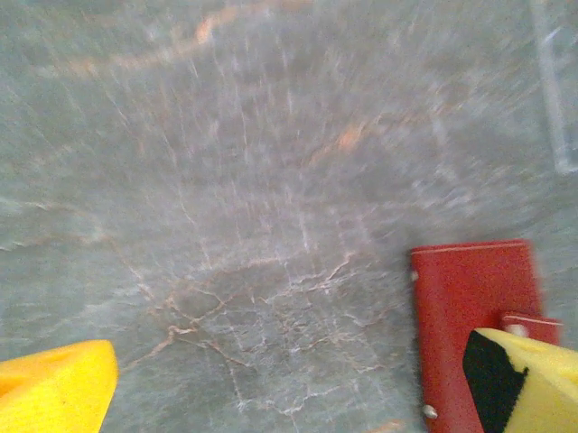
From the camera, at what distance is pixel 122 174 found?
0.200 metres

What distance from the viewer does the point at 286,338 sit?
0.645ft

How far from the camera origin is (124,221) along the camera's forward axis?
0.644 ft

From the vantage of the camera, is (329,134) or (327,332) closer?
(327,332)

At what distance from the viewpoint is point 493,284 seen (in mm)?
204

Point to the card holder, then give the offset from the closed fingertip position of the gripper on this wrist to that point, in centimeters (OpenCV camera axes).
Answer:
(469, 308), offset (10.3, 1.7, 10.6)

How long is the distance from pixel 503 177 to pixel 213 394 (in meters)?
0.222

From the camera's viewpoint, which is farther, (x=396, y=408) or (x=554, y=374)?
(x=396, y=408)

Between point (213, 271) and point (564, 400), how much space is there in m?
0.163

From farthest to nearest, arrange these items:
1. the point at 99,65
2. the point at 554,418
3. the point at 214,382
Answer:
the point at 99,65 > the point at 214,382 > the point at 554,418

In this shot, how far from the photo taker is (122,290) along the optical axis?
190 millimetres

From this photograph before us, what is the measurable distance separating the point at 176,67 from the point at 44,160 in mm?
92

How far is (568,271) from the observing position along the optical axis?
0.739 ft

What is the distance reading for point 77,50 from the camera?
0.687ft

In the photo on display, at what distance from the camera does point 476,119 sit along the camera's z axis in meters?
0.236

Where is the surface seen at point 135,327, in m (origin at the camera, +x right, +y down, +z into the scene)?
(-0.079, 0.058, 0.188)

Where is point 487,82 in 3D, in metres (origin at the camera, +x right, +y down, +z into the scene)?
(0.139, -0.093, 0.242)

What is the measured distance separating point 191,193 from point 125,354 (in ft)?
0.305
